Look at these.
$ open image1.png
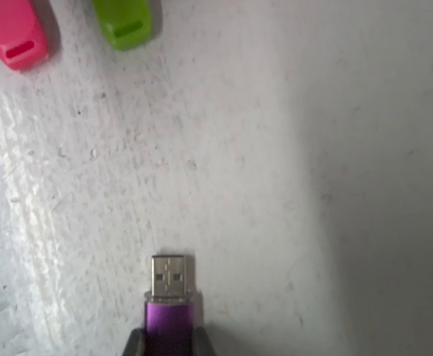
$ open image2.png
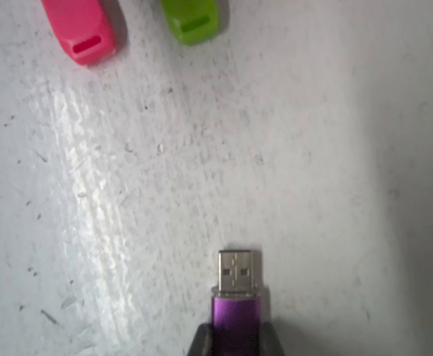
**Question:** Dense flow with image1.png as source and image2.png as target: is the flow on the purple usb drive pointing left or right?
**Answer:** right

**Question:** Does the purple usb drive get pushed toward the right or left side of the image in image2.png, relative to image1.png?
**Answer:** right

